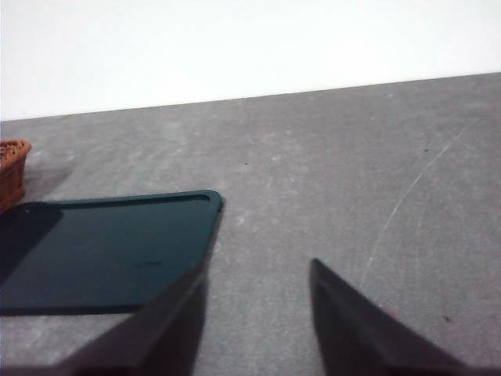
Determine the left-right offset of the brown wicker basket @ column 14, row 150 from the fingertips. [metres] The lateral shift required before the jaws line up with the brown wicker basket @ column 14, row 150 is 0.298 m left.
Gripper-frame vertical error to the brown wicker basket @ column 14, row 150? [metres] The up/down offset of the brown wicker basket @ column 14, row 150 from the tool axis, in the gripper's own frame, is 0.044 m down.
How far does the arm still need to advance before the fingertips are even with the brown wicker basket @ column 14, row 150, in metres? The brown wicker basket @ column 14, row 150 lies ahead of the gripper tips, along the gripper axis, by 0.319 m.
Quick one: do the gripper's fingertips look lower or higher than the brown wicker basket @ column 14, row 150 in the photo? The gripper's fingertips are lower in the photo.
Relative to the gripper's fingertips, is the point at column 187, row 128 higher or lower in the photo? In the photo, the point at column 187, row 128 appears higher than the gripper's fingertips.
